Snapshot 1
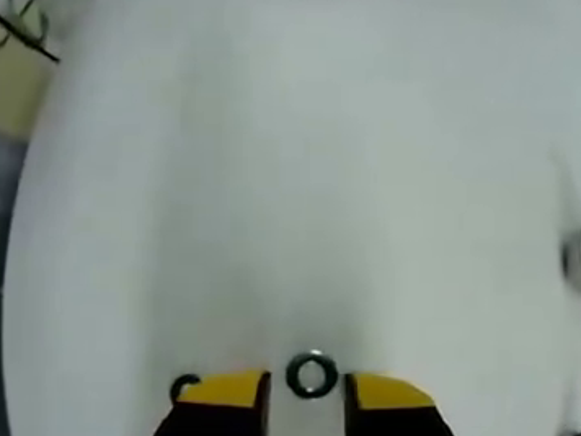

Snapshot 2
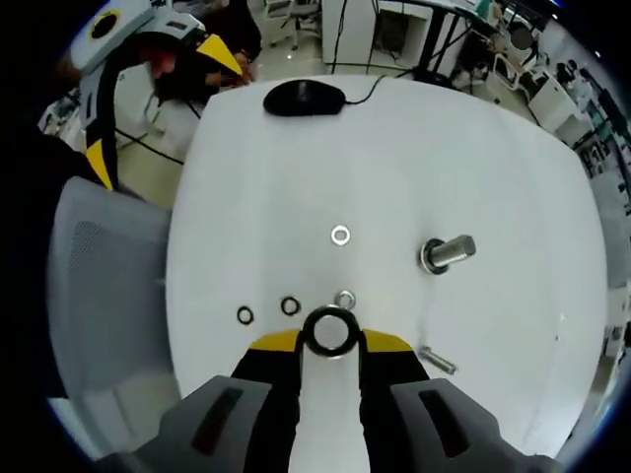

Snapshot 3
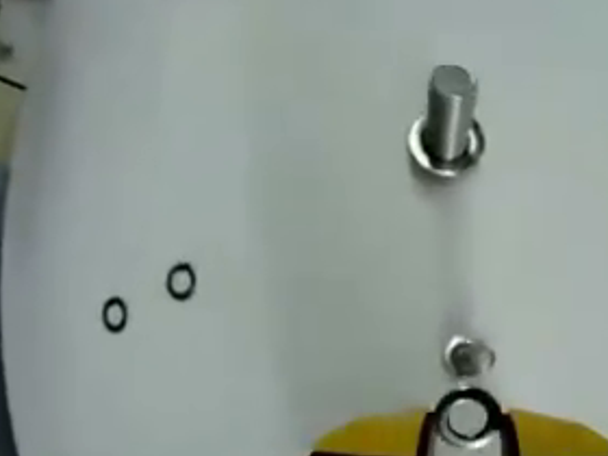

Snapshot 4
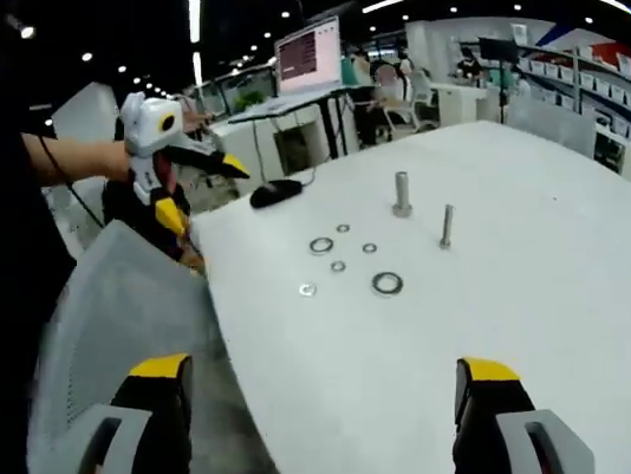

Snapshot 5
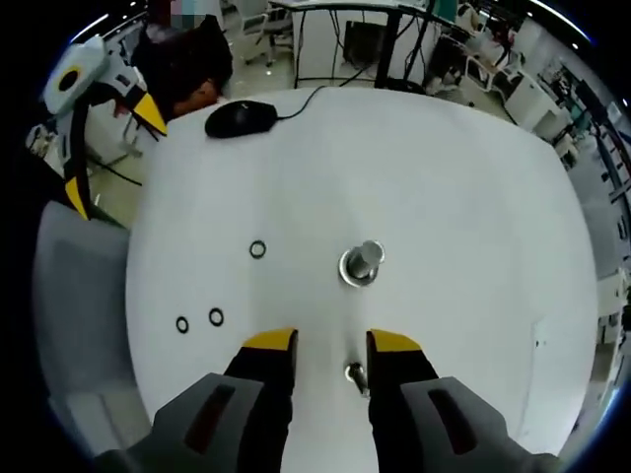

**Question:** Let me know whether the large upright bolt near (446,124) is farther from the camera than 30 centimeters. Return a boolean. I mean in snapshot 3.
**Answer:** false

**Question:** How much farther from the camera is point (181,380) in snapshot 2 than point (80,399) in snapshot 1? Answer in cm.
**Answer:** 5.0 centimeters

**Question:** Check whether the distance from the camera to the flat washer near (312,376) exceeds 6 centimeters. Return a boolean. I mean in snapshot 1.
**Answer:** true

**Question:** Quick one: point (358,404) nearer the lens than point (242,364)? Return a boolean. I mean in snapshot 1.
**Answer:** true

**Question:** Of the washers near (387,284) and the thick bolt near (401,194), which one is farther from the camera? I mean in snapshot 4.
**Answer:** the thick bolt

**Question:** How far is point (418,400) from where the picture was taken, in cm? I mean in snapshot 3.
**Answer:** ~18.8 centimeters

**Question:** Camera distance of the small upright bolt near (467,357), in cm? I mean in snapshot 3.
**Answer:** ~17.8 centimeters

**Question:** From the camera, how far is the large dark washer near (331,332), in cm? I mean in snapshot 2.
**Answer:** ~18.0 centimeters

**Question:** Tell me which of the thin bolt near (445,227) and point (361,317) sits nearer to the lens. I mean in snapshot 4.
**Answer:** point (361,317)

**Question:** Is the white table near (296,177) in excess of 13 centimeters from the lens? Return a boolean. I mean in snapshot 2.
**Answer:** true

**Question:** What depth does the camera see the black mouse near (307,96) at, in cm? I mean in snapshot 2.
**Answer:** ~21.8 centimeters

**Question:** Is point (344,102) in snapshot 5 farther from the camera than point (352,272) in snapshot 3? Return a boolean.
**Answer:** true

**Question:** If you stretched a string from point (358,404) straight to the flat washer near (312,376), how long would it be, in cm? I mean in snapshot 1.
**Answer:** ~4.0 centimeters

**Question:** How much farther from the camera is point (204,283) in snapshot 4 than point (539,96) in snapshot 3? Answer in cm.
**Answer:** 13.2 centimeters

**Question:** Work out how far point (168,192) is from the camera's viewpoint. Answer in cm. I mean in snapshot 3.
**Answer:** ~24.7 centimeters

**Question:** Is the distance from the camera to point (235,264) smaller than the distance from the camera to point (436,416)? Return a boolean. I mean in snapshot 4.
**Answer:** false

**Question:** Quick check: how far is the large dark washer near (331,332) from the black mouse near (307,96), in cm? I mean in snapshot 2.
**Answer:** ~26.9 centimeters

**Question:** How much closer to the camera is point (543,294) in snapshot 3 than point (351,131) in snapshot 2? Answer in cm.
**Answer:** 4.4 centimeters

